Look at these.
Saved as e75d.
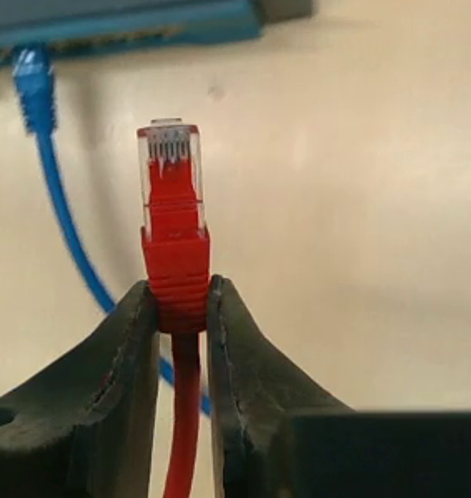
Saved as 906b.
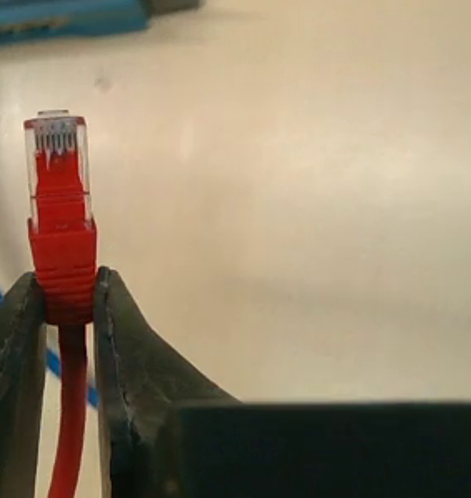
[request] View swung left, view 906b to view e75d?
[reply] yes
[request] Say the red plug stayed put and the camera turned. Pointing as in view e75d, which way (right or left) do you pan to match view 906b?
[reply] right
